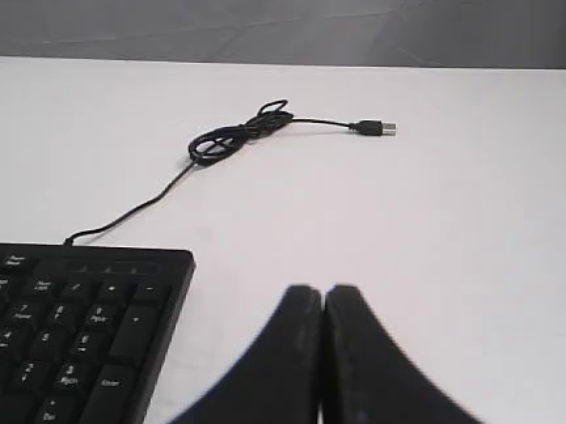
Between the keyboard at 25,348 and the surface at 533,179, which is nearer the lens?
It looks like the keyboard at 25,348 is nearer.
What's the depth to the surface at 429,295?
The surface at 429,295 sits about 36.0 centimetres away.
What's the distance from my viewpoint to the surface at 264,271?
Looks like 38.2 centimetres.
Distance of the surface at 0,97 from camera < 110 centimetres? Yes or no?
Yes.
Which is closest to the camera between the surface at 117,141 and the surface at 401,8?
The surface at 117,141 is closer to the camera.
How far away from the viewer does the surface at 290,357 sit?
It's 8.9 centimetres away.
